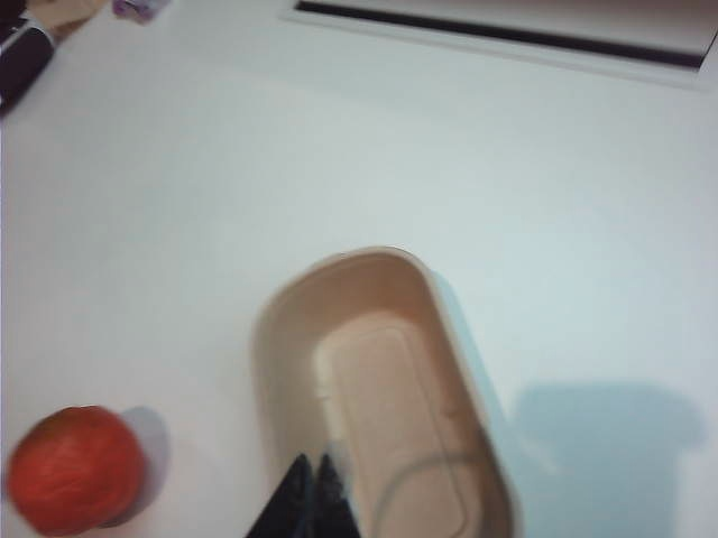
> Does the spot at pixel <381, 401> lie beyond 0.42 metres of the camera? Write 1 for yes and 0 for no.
0
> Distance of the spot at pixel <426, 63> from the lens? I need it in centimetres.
41.9 centimetres
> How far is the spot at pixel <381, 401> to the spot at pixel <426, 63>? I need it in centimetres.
27.5 centimetres
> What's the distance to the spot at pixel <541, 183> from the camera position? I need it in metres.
0.334 metres
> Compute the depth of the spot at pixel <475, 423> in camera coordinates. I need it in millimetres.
252 millimetres
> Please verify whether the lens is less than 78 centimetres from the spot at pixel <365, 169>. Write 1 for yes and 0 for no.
1
